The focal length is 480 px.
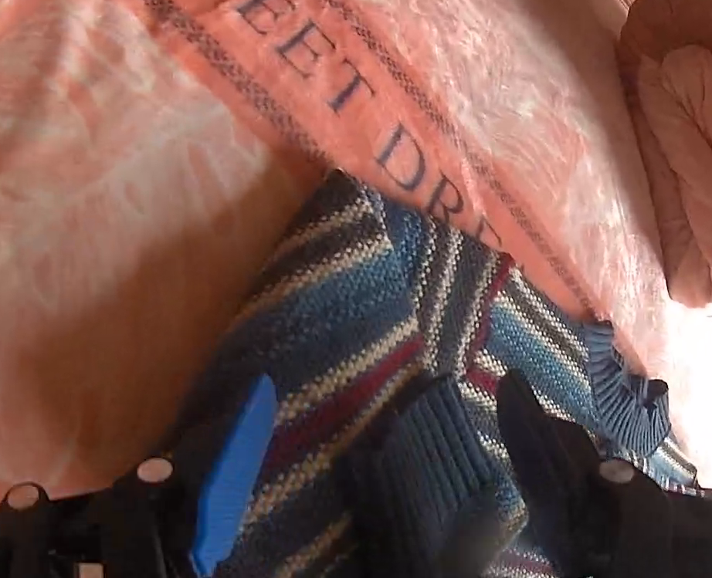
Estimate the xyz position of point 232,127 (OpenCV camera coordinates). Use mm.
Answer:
(-62, -80, 222)

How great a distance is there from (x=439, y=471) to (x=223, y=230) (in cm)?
14.9

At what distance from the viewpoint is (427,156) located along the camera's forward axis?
301 mm

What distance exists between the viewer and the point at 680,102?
496 mm

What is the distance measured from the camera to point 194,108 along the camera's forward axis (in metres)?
0.21

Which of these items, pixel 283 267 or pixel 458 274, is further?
pixel 458 274

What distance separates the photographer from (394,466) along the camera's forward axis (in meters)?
0.20

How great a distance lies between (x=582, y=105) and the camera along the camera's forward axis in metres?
0.48

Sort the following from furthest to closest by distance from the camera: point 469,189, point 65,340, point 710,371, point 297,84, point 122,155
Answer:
point 710,371, point 469,189, point 297,84, point 122,155, point 65,340

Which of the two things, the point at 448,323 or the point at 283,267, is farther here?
the point at 448,323

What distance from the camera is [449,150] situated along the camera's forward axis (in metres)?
0.32

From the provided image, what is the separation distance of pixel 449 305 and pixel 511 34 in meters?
0.33

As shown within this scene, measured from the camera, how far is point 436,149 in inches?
12.09

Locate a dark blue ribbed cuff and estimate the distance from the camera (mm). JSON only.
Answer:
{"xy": [431, 454], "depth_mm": 207}

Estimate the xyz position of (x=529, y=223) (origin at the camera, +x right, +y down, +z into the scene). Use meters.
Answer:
(0.134, -0.050, 0.348)

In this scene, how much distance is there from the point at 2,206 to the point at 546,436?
0.21 metres

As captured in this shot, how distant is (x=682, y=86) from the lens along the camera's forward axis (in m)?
0.49

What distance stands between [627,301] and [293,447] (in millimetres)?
388
